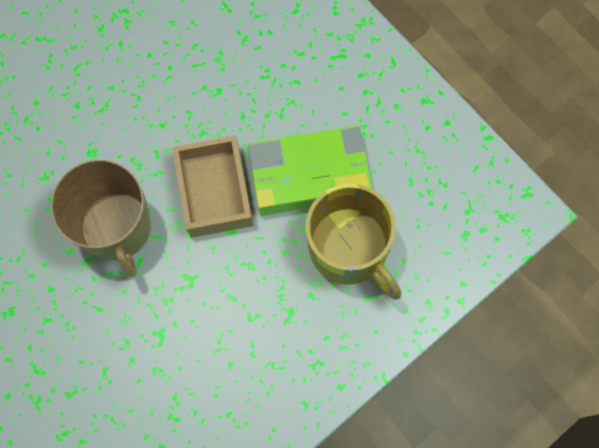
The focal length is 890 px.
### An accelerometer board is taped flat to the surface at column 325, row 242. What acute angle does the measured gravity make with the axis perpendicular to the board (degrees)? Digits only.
0

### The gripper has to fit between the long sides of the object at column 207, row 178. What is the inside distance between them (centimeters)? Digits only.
6

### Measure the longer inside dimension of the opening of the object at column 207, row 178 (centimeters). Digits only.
9

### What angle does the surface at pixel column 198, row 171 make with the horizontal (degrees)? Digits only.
0

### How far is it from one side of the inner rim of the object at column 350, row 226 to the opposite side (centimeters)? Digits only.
9

